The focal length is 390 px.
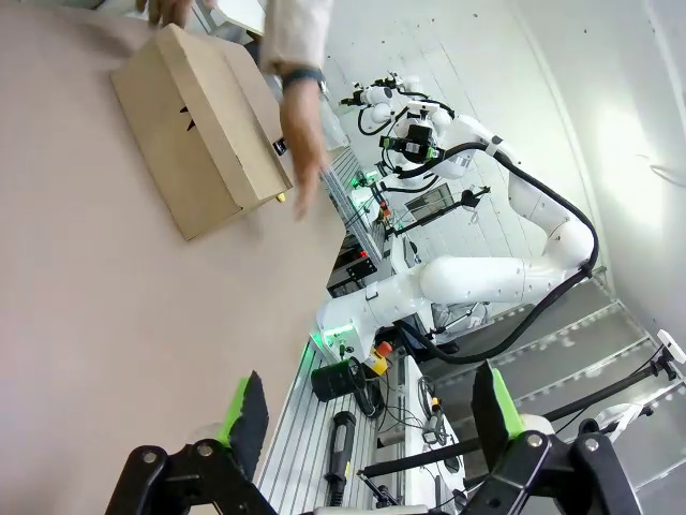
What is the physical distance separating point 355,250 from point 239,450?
6.920 ft

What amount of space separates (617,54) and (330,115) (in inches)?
71.11

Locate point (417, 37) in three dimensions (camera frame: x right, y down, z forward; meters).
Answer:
(0.615, -1.885, 2.817)

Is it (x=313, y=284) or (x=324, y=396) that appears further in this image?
(x=324, y=396)

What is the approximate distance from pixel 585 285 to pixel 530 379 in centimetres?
128.1

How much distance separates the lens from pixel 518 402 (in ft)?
9.155

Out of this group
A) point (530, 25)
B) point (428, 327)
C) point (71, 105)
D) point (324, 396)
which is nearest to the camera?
point (71, 105)

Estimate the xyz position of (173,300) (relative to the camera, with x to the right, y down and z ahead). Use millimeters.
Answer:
(-175, 38, 371)

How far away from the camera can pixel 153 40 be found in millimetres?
363

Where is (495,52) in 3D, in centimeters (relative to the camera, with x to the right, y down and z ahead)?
(127.5, -177.1, 274.8)

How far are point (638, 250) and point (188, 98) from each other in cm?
327.2

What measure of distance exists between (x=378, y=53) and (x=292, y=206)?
8.989ft

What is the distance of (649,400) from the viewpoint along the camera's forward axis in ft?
6.622

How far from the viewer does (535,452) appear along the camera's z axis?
8.6 centimetres

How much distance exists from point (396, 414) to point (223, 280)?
0.788 m

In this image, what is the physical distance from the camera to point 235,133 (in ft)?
1.392

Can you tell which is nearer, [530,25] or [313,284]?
[313,284]

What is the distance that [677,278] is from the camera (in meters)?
1.941

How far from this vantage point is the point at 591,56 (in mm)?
1954

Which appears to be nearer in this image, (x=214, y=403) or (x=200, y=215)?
(x=214, y=403)

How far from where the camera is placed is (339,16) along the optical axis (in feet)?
9.274

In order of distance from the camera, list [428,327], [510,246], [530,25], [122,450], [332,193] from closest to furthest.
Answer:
1. [122,450]
2. [332,193]
3. [428,327]
4. [530,25]
5. [510,246]

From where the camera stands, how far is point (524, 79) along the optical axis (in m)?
2.796
